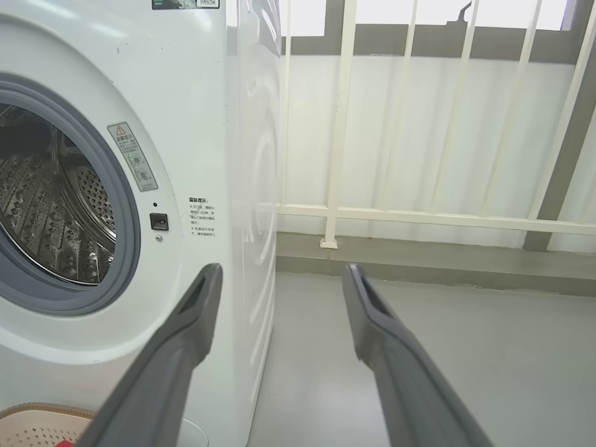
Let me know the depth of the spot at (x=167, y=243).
Estimated at 36.8 centimetres.

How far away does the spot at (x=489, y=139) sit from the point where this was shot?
It's roughly 112.0 centimetres from the lens.

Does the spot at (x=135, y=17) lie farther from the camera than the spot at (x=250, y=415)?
no

